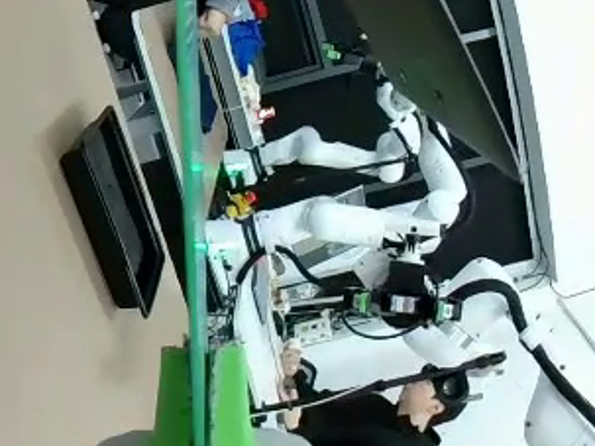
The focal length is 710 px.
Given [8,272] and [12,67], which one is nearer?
[8,272]

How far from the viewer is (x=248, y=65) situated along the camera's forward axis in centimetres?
395.0

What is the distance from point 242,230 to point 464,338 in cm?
105.0

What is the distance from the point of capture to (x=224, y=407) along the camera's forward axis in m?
0.128

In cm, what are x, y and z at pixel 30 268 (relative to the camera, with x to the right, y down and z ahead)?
(-19.5, 3.4, 49.7)

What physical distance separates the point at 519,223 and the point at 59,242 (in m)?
4.933

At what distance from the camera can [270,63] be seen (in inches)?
181.93

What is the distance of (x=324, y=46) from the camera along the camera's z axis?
4580mm

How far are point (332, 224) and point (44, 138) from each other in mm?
1384

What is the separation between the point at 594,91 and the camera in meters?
4.562

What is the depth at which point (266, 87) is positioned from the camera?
4.632 m

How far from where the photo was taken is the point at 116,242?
639 millimetres

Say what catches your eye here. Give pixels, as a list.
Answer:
- PCB [189, 164]

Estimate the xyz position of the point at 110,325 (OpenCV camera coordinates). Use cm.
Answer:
(-17.1, 9.6, 64.0)

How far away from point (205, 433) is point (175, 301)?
79.5 cm

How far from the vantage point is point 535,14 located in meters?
4.364

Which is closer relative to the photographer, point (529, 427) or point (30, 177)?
point (30, 177)
